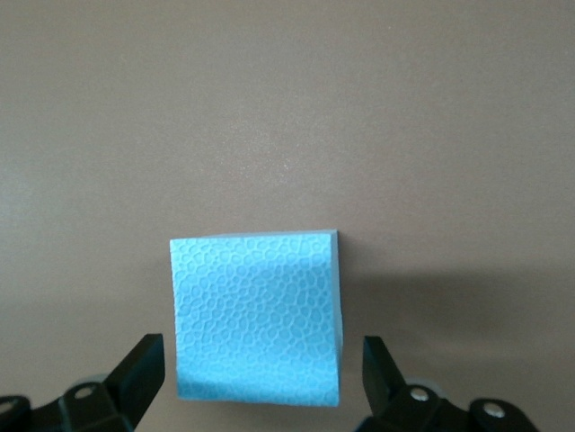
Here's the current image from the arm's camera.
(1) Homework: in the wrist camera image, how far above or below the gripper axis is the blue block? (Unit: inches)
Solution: 0.9 inches up.
